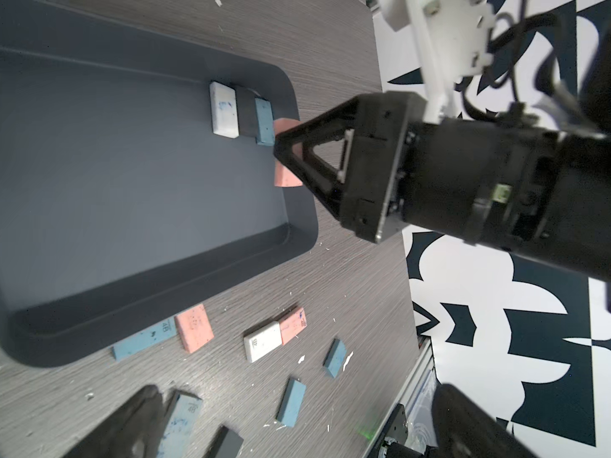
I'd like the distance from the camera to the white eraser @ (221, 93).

Approximately 27.1 cm.

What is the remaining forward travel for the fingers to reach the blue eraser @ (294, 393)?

Approximately 16.0 cm.

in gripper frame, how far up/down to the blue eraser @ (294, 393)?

Down 21.2 cm.

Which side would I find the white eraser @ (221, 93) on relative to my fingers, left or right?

Left.

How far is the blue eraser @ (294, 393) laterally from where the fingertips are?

Right 0.3 cm.

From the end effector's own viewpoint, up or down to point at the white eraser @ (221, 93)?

Up.

